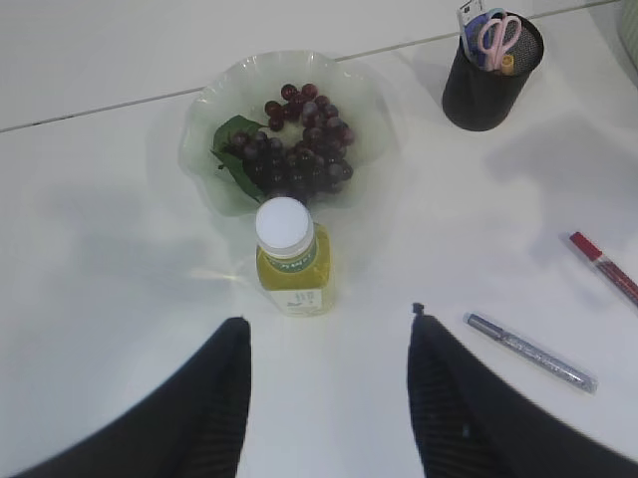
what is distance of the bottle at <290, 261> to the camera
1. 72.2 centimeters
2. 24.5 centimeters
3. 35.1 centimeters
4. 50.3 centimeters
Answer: 3
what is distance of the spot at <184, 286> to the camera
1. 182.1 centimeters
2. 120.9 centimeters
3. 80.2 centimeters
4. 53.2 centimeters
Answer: 4
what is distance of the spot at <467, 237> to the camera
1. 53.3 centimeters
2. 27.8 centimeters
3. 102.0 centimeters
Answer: 1
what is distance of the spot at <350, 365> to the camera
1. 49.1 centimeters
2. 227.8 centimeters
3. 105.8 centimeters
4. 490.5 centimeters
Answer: 1
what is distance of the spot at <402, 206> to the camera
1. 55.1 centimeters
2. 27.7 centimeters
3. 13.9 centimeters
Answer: 1
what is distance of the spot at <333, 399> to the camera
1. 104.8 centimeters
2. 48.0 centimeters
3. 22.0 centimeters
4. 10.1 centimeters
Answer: 2
